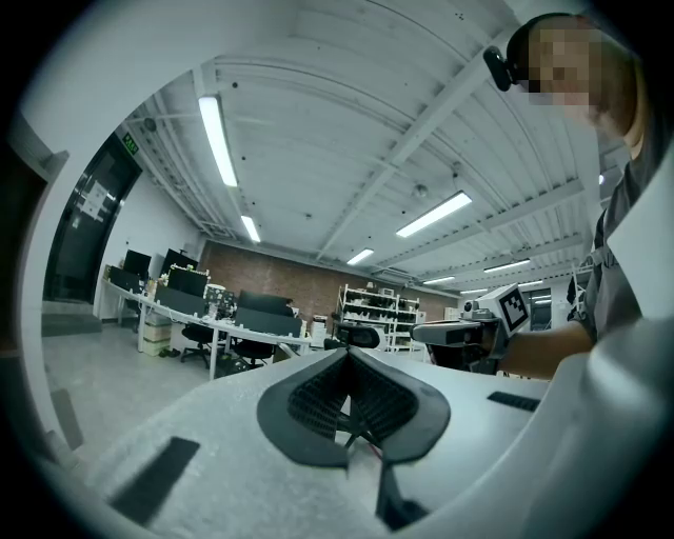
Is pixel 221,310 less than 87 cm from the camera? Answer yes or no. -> no
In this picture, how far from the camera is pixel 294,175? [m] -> approx. 2.091 m
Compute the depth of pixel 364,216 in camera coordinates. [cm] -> approx. 288.4 cm
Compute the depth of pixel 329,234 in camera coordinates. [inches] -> approx. 152.1 in
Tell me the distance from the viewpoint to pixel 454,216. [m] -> approx. 2.315 m
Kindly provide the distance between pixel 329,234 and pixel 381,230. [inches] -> approx. 51.2 in
